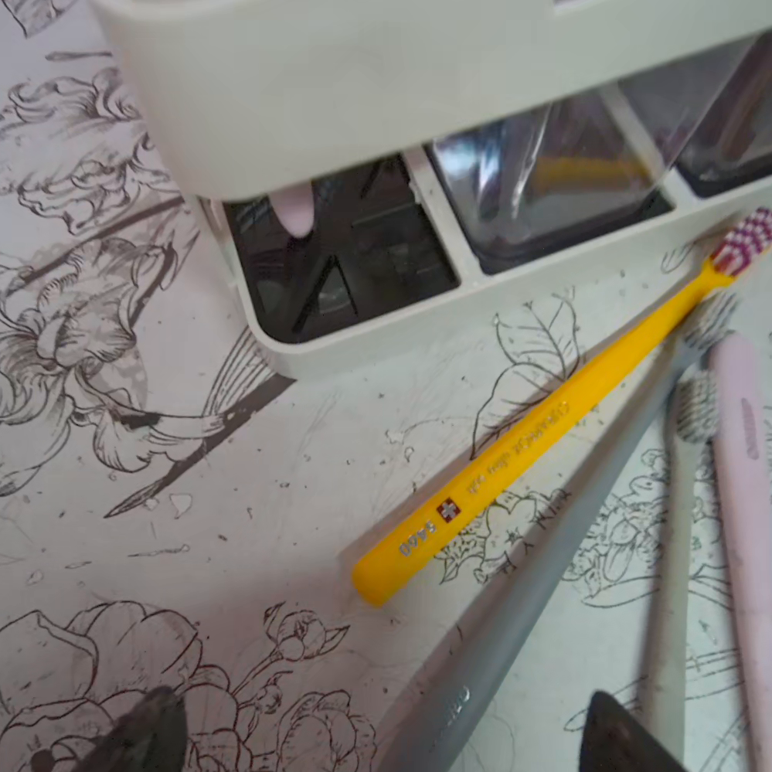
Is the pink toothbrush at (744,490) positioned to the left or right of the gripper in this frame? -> right
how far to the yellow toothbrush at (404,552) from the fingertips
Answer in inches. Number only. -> 2.2
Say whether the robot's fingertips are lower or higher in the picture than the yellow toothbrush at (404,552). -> lower
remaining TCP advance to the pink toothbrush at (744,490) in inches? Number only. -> 2.7
